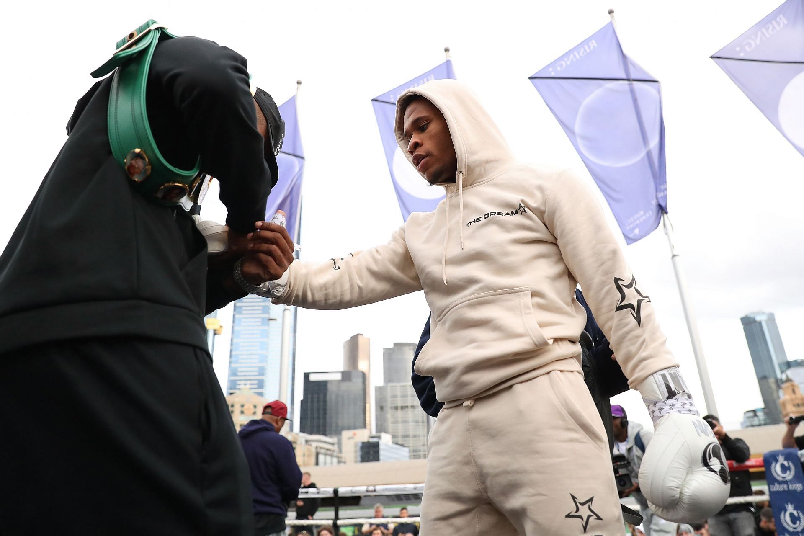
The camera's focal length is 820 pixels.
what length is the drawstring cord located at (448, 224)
0.29 metres

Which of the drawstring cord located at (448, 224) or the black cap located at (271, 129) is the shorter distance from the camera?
The black cap

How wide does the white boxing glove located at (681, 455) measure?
0.16 metres

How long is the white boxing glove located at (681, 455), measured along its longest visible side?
0.31 metres

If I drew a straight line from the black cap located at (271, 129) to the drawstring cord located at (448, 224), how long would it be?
0.52 metres

